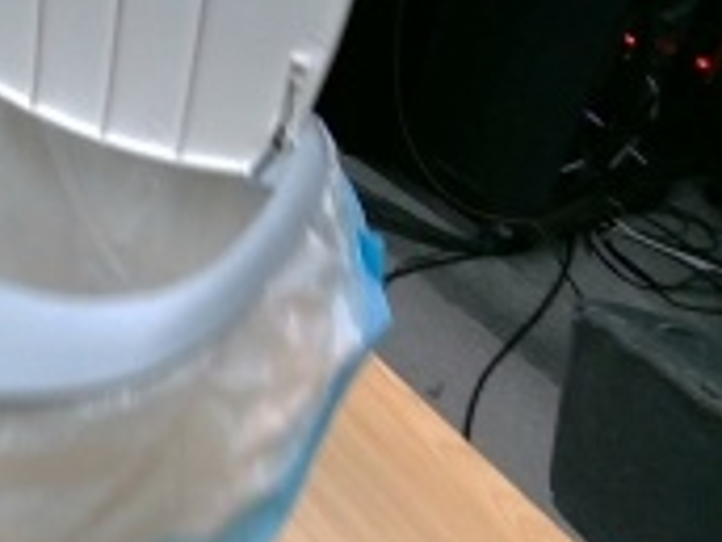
1. Estimate the depth separation of pixel (484, 149) relative to pixel (333, 275). Use metres. No need to be exact.
1.6
2. Estimate the depth separation of pixel (610, 6) relative to pixel (258, 338). Use metres. No need to be exact.
1.4
3. Estimate the depth separation of pixel (623, 48) relative to pixel (472, 397). Use metres. No need to be exact.
0.3
